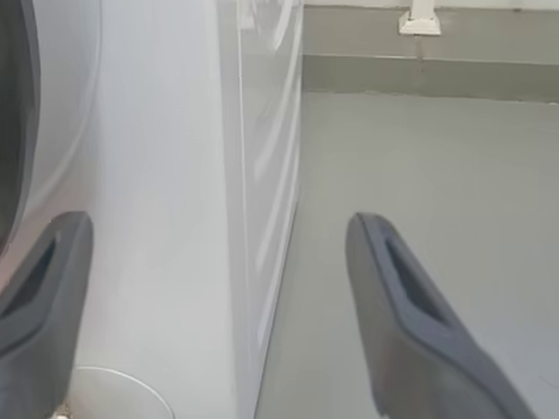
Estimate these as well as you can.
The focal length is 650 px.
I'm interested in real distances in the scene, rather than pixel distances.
Measured point to point, pixel column 528, row 17 and pixel column 533, row 72 are 6.9 inches apart.
Between pixel column 533, row 72 and pixel column 237, row 254, the nearer to the camera turns out to be pixel column 237, row 254.
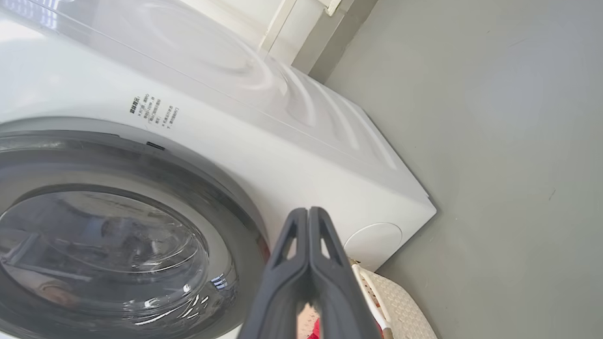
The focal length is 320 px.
Measured point to point, the basket at column 415, row 336 and the door at column 77, row 237 are 19.5 inches apart.
